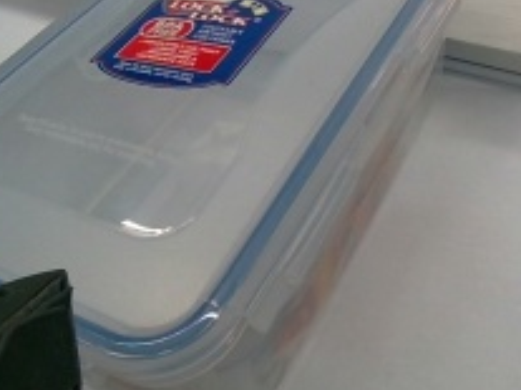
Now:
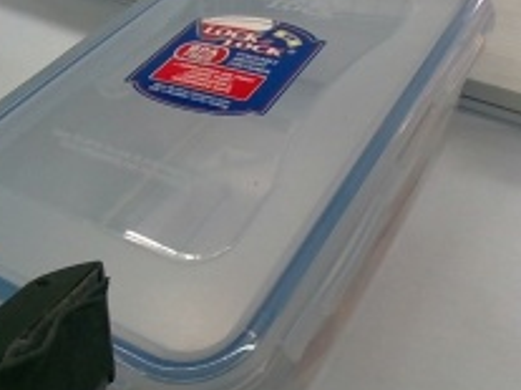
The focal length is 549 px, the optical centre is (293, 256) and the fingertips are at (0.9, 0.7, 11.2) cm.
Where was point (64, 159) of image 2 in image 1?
[31, 145]
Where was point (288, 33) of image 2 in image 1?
[254, 2]
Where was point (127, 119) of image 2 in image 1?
[91, 100]
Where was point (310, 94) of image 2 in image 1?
[277, 62]
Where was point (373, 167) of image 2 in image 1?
[340, 130]
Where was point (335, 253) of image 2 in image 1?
[301, 219]
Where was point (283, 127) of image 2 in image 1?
[250, 98]
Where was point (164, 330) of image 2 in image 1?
[126, 307]
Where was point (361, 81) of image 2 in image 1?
[328, 45]
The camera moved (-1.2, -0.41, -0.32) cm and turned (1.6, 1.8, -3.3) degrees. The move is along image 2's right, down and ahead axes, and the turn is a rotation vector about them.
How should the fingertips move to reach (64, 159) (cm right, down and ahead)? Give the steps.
Match in image 1: (31, 145)
Lens distortion: small
Without the rotation = (31, 145) rotated by (-1.6, -1.8, 3.3) degrees = (18, 144)
Parallax in x = 18 - 64 = -46 px
Pixels from centre = 18 - 293 = -275 px
Depth = (focal length * move right - pixels from centre * move ahead) / parallax = (549 * (-1.2) - (-275) * (-0.32)) / (-46) = (-658.8 - 88) / (-46) = -746.8 / (-46) = 16.2 cm
Right of the camera = (x - centre x) * depth / focal length = (64 - 293) * 16.2 / 549 = -6.8 cm
Down from the camera = (y - centre y) * depth / focal length = (159 - 256) * 16.2 / 549 = -2.9 cm
Offset = (right, down, depth) - fingertips = (-6.8, -2.9, 16.2) - (0.9, 0.7, 11.2) = (-7.7, -3.6, 5.0) cm
Between the fingers? no
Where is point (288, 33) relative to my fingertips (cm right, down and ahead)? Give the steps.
Match in image 1: (254, 2)
Lens distortion: small
Without the rotation = (254, 2) rotated by (-1.6, -1.8, 3.3) degrees = (251, 18)
Parallax in x = 251 - 288 = -37 px
Pixels from centre = 251 - 293 = -42 px
Depth = (focal length * move right - pixels from centre * move ahead) / parallax = (549 * (-1.2) - (-42) * (-0.32)) / (-37) = (-658.8 - 13.44) / (-37) = -672.24 / (-37) = 18.2 cm
Right of the camera = (x - centre x) * depth / focal length = (288 - 293) * 18.2 / 549 = -0.2 cm
Down from the camera = (y - centre y) * depth / focal length = (33 - 256) * 18.2 / 549 = -7.4 cm
Offset = (right, down, depth) - fingertips = (-0.2, -7.4, 18.2) - (0.9, 0.7, 11.2) = (-1.1, -8.1, 7.0) cm
Between the fingers? no
